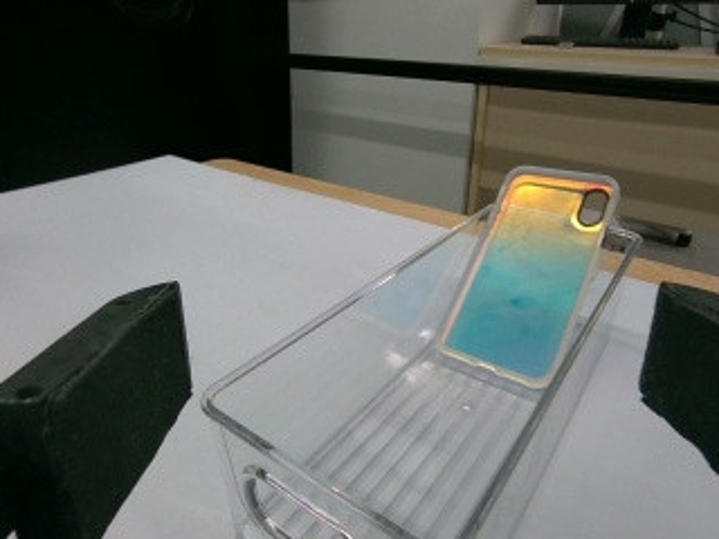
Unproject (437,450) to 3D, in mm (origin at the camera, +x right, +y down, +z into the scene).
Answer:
(38, 88, 236)

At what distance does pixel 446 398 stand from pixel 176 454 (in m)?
0.141

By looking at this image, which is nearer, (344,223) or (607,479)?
(607,479)

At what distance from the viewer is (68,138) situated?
3.996ft

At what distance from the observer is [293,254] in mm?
438

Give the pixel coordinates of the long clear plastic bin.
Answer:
(232, 396)

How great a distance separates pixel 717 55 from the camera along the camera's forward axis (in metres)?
1.134

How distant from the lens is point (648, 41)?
4.452ft

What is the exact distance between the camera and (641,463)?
22.7cm

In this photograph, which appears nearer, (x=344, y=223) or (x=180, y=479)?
(x=180, y=479)

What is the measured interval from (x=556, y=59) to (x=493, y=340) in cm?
123.1

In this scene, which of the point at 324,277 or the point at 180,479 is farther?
the point at 324,277

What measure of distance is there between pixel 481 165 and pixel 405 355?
4.429ft

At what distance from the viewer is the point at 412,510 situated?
206 millimetres

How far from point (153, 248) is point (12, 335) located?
0.146 metres

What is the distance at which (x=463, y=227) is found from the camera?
1.019 feet

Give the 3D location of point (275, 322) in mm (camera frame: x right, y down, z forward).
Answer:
(-58, 37, 340)

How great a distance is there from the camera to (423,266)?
275 mm
